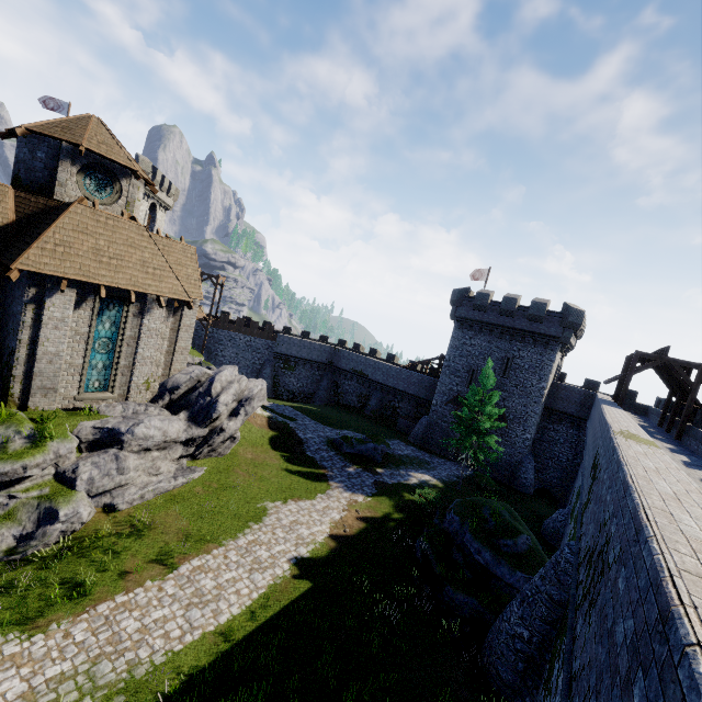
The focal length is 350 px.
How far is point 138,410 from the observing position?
57.4 feet

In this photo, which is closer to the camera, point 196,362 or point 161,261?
point 161,261

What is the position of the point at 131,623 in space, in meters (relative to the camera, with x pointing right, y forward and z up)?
(-7.09, 11.32, -8.79)

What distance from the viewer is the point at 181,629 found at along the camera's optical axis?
11.6 metres

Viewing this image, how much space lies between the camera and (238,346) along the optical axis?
47750 mm

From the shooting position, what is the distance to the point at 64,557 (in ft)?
42.1

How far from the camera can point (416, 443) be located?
37.5 meters

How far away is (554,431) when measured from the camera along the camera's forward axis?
33719mm

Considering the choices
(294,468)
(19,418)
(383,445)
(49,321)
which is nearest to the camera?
(19,418)

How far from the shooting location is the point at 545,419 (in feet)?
112

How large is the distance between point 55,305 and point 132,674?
13398 millimetres

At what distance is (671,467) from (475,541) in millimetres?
12588

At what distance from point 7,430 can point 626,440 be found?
64.4 feet

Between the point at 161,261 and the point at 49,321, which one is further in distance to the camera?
the point at 161,261

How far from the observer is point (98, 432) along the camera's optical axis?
15.5 meters

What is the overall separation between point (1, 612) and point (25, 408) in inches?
295

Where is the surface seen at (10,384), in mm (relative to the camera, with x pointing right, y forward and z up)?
(-13797, 14219, -1355)

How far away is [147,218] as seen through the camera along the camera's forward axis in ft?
152

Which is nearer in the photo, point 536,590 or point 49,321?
point 536,590

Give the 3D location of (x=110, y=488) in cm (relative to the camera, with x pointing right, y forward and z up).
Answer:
(-1029, 1501, -589)

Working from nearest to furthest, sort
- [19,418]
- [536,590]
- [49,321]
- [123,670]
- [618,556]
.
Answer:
[618,556], [123,670], [536,590], [19,418], [49,321]

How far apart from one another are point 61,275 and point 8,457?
7.07 meters

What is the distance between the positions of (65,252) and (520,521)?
2695 cm
